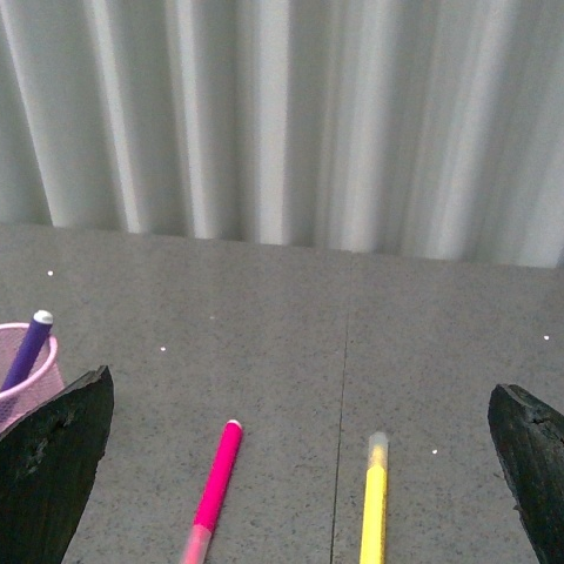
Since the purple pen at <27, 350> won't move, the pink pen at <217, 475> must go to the left in the image to meet it.
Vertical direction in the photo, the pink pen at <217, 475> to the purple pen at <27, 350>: up.
